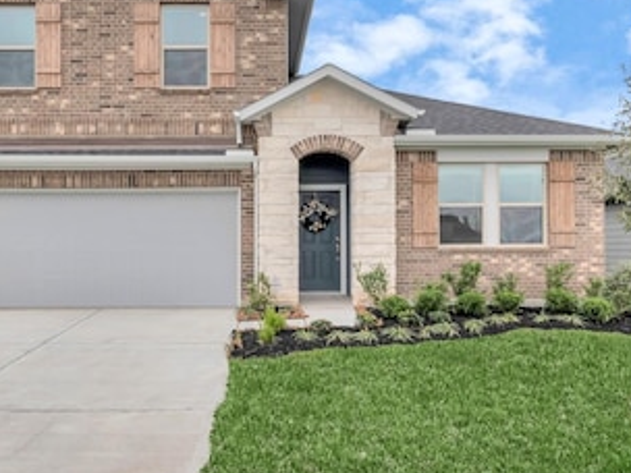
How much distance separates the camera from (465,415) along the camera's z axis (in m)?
5.81

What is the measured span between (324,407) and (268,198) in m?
6.46

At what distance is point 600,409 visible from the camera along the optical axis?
19.9 feet

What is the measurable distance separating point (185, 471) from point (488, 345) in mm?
4657

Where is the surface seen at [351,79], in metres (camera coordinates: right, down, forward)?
(0.58, -2.61, 11.90)

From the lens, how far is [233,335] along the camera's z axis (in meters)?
9.59

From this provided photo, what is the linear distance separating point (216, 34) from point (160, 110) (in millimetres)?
1732

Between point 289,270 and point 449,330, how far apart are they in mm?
3525

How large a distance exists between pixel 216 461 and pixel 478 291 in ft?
25.9

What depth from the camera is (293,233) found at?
39.7 feet

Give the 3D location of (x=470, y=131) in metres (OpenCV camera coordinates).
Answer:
(2.76, -1.89, 13.04)

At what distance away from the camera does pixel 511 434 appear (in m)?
5.36

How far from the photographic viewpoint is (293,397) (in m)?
6.34

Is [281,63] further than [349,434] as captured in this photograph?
Yes

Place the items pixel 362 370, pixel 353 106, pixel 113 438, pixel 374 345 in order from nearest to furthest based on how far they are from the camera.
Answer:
pixel 113 438 < pixel 362 370 < pixel 374 345 < pixel 353 106

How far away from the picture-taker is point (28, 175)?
12283 millimetres

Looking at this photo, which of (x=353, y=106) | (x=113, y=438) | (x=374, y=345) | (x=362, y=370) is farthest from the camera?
(x=353, y=106)

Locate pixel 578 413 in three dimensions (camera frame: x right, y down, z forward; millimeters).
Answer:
(2123, 1446, 5933)

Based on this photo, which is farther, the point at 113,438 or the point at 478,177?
the point at 478,177

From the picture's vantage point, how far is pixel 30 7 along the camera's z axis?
500 inches

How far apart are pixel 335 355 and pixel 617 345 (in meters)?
3.35

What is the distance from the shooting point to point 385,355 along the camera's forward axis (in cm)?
794

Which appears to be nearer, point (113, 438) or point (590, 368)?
point (113, 438)
